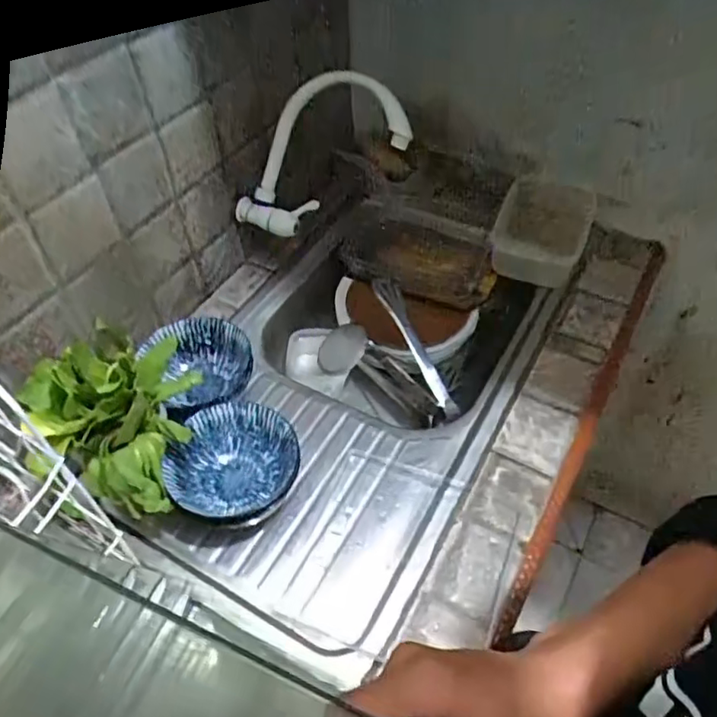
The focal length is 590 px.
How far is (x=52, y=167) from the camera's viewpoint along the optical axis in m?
0.659

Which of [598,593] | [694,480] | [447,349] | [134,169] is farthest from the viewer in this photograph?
[598,593]

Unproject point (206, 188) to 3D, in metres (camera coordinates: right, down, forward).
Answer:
(-0.230, -0.258, 0.898)

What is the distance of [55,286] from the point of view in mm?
709

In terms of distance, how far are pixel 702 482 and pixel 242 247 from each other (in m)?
1.154

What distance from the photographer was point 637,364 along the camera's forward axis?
111.5 centimetres

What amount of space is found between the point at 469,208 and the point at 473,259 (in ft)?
0.435

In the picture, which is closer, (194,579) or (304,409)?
(194,579)

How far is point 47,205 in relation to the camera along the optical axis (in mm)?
673

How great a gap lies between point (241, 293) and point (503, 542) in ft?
1.823

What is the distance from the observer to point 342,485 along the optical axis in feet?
2.428

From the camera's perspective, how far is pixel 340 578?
2.178 ft

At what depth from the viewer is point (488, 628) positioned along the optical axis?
61.7 cm

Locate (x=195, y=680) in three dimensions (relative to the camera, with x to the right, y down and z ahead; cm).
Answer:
(-16.0, 31.4, 57.8)

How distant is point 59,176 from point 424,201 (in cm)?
59.2

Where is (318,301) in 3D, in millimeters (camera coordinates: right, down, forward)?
(-69, -100, 1026)

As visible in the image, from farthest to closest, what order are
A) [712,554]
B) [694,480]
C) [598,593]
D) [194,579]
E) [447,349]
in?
[598,593] → [694,480] → [447,349] → [194,579] → [712,554]

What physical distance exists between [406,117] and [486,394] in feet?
1.388

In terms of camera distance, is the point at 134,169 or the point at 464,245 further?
the point at 464,245

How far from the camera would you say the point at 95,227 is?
0.730 m

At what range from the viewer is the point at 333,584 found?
66.0 centimetres

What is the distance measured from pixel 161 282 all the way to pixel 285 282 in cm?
22.5

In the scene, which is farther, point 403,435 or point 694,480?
point 694,480
